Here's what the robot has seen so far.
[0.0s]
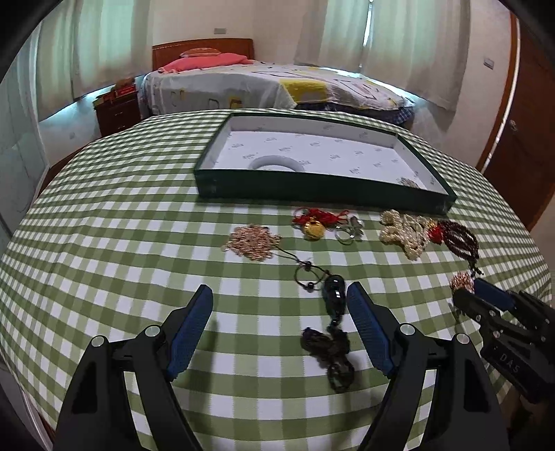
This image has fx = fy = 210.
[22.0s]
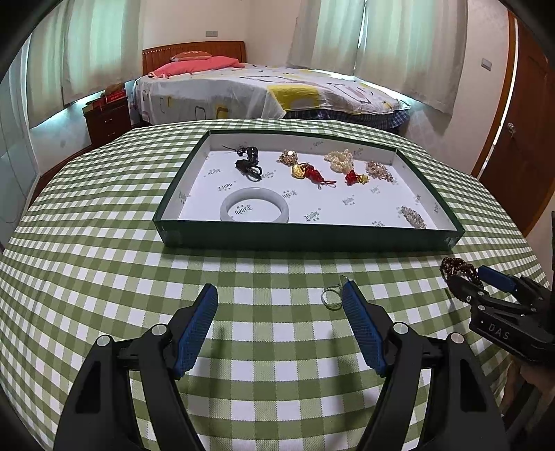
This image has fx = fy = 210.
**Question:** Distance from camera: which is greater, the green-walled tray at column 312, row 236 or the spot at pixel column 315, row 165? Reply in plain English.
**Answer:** My answer is the spot at pixel column 315, row 165.

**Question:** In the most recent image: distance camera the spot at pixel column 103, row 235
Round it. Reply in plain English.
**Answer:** The spot at pixel column 103, row 235 sits about 18 centimeters away.

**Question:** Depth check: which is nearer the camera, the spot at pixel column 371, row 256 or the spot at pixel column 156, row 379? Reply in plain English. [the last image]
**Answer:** That would be the spot at pixel column 156, row 379.

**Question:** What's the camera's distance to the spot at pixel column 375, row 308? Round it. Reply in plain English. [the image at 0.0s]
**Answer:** About 9 centimeters from the camera.

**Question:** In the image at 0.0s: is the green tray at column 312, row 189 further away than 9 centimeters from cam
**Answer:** Yes.

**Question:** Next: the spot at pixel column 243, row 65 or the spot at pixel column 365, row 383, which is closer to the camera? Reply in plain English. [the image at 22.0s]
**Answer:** That's the spot at pixel column 365, row 383.

